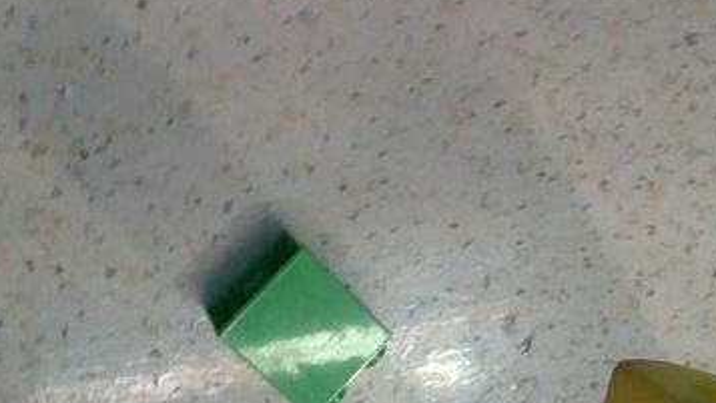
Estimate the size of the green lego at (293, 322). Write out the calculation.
Physical size ≈ 4.1 cm
Opposite edges: (245, 274), (351, 380)
Size in the image = √((351 − 245)² + (380 − 274)²) = 150 px
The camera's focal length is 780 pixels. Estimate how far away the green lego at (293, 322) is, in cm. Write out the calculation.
Distance = focal length × physical size ÷ size in the image = 780 × 4.1 ÷ 150 = 21.3 cm
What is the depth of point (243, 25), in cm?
20.1
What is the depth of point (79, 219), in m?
0.197
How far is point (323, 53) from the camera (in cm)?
20.8
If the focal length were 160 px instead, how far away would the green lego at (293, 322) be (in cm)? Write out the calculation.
Distance = focal length × physical size ÷ size in the image = 160 × 4.1 ÷ 150 = 4.4 cm
